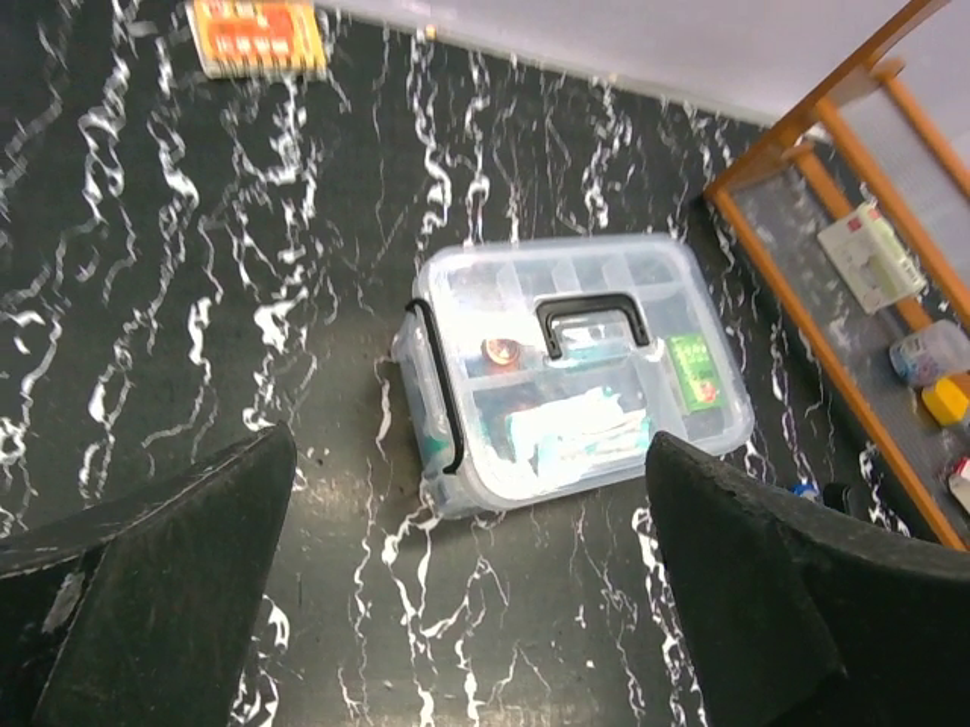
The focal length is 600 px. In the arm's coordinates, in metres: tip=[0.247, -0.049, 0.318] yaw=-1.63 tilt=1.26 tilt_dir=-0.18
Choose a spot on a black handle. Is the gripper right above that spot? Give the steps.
Black handle: pixel (553, 309)
Spot straight below the gripper: (321, 540)
Offset right in the picture ≈ 0.120 m
Offset up in the picture ≈ 0.139 m
Picture right, in the arm's axes = (cos(yaw), sin(yaw)) = (cos(-1.63), sin(-1.63)) = (-0.059, -0.998)
Picture up, in the arm's axes = (-sin(yaw), cos(yaw)) = (0.998, -0.059)
Move = offset right × picture right + offset up × picture up = 0.120 × (-0.059, -0.998) + 0.139 × (0.998, -0.059) = (0.132, -0.128) m
Target = tip + move = (0.247, -0.049) + (0.132, -0.128) = (0.379, -0.177) m
Distance to move = √(0.132² + (-0.128)²) = 0.184 m
Lined up (within 0.02 m)? 0.184 ≥ 0.02, so no
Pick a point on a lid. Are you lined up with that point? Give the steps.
Lid: pixel (584, 347)
Spot straight below the gripper: (321, 540)
Offset right in the picture ≈ 0.140 m
Offset up in the picture ≈ 0.116 m
Picture right, in the arm's axes = (cos(yaw), sin(yaw)) = (cos(-1.63), sin(-1.63)) = (-0.059, -0.998)
Picture up, in the arm's axes = (-sin(yaw), cos(yaw)) = (0.998, -0.059)
Move = offset right × picture right + offset up × picture up = 0.140 × (-0.059, -0.998) + 0.116 × (0.998, -0.059) = (0.108, -0.147) m
Target = tip + move = (0.247, -0.049) + (0.108, -0.147) = (0.355, -0.196) m
Distance to move = √(0.108² + (-0.147)²) = 0.182 m
Lined up (within 0.02 m)? 0.182 ≥ 0.02, so no
